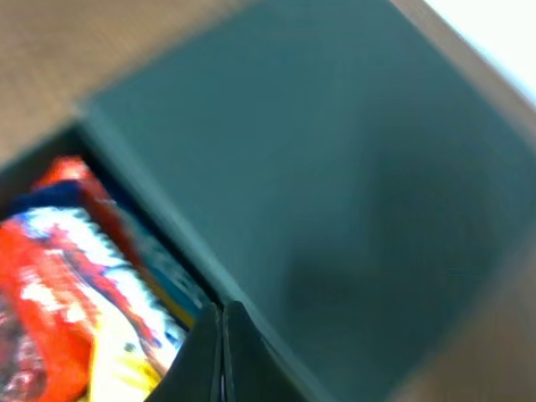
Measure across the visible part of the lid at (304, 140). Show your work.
Actual size ≈ 18.7 cm
Opposite edges: (209, 31), (458, 315)
Apparent size = √((458 − 209)² + (315 − 31)²) = 378 px
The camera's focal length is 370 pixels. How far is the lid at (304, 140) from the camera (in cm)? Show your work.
Depth = focal length × actual size ÷ apparent size = 370 × 18.7 ÷ 378 = 18.3 cm
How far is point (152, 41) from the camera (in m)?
0.281
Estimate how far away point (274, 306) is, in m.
0.164
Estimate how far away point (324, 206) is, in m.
0.178
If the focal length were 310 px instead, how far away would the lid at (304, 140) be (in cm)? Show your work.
Depth = focal length × actual size ÷ apparent size = 310 × 18.7 ÷ 378 = 15.3 cm
